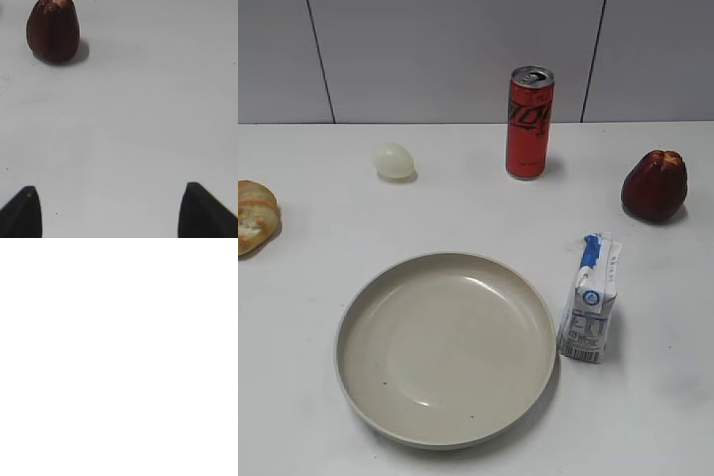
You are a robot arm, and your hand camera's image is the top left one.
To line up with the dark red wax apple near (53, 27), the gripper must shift left.
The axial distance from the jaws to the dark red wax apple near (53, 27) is 12.3 in.
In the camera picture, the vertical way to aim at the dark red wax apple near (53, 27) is up.
